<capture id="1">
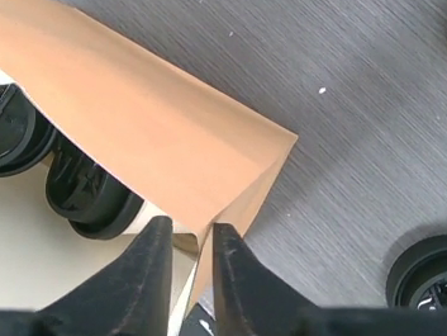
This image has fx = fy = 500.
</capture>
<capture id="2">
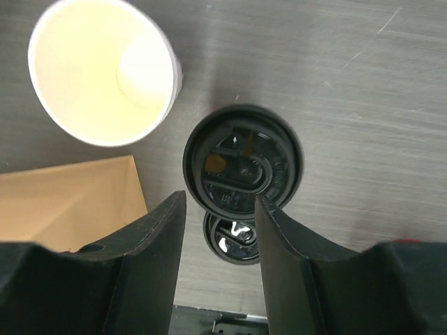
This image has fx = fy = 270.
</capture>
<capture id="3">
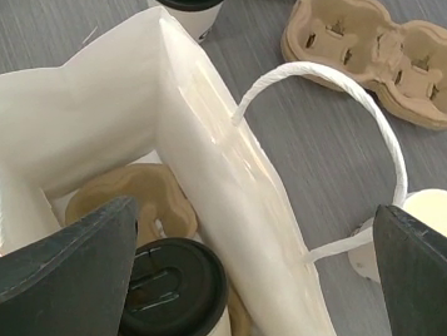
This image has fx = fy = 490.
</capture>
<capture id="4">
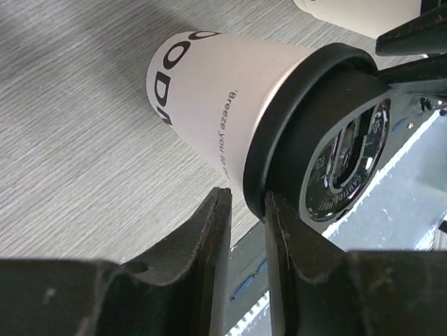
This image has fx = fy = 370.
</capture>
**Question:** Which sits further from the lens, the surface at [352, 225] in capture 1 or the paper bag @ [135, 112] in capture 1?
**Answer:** The surface at [352, 225] in capture 1.

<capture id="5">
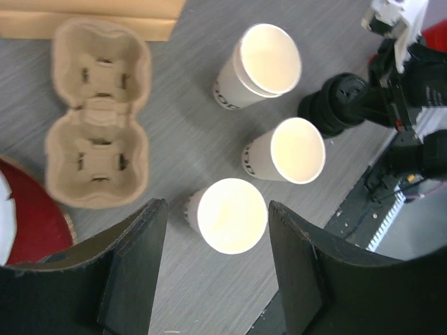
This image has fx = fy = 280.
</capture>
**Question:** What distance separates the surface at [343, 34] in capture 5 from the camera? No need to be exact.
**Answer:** 58 cm.

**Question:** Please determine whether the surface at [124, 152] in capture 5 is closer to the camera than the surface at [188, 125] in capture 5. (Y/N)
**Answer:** Y.

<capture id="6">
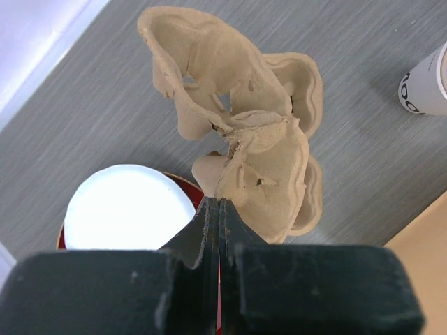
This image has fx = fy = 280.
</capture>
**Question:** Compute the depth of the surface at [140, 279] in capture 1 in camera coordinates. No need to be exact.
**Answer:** 9 cm.

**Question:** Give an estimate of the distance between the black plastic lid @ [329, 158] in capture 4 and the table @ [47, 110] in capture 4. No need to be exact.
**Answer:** 14 cm.

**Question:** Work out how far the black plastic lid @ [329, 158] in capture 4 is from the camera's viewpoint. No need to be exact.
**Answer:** 15 cm.

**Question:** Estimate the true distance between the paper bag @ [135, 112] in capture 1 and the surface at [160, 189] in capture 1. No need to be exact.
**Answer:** 4 cm.

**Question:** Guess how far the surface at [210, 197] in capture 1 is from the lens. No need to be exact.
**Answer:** 14 cm.

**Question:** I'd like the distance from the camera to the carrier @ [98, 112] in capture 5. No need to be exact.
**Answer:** 31 cm.

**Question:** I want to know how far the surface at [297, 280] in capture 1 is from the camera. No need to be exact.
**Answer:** 39 cm.

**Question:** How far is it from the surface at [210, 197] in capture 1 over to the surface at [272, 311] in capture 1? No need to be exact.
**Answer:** 7 cm.

